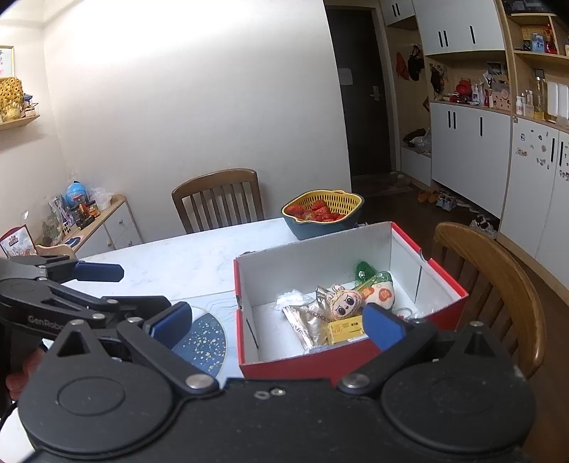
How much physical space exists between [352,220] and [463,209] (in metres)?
2.18

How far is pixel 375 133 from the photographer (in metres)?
2.81

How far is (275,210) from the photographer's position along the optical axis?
4.907 feet

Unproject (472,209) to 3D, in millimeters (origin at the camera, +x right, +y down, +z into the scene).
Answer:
(1762, -310, 1947)

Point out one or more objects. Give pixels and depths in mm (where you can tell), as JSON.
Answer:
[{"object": "dark blue speckled round mat", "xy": [202, 338], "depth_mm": 427}, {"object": "box", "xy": [439, 306]}, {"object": "silver-brown snack bag", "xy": [305, 321], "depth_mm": 387}, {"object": "white marble table", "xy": [185, 260], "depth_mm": 660}, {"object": "green tassel", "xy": [366, 269], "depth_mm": 454}, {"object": "red open shoebox", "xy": [355, 363]}]

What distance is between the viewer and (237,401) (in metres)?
0.05

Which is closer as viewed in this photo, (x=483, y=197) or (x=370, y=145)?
(x=483, y=197)

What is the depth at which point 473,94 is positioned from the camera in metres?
1.63

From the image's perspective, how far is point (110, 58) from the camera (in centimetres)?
93.6

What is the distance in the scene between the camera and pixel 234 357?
38.4 centimetres

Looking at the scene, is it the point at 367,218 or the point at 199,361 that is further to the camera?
the point at 367,218

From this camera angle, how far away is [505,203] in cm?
140.2

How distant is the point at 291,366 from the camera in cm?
25.2

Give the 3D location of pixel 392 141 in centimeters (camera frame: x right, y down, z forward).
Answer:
(136.4, -123.3, 281.8)

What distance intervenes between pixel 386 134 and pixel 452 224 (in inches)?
108.71

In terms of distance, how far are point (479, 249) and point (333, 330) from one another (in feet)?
1.33

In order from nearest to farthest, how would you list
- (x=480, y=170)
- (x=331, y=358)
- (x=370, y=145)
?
(x=331, y=358) → (x=480, y=170) → (x=370, y=145)

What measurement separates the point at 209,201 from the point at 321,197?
851mm
